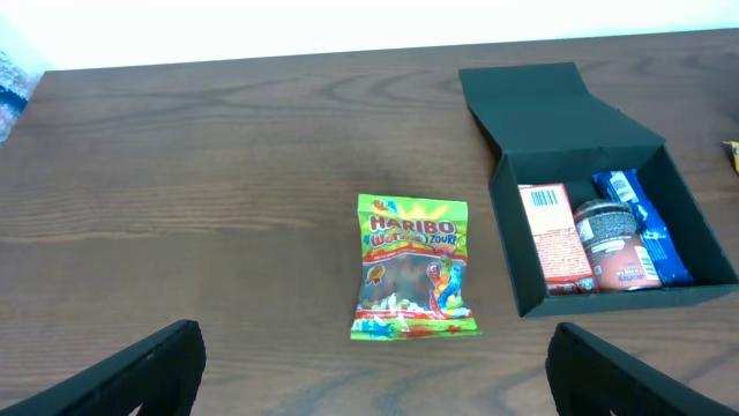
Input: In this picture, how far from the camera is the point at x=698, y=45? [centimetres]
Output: 64 cm.
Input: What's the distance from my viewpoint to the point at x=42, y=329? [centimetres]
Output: 45 cm.
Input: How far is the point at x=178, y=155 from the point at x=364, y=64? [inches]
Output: 13 in.
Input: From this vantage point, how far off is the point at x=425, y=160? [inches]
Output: 21 in.
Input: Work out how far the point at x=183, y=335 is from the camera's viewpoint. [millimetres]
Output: 87 mm.
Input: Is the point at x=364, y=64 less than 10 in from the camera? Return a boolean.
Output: False
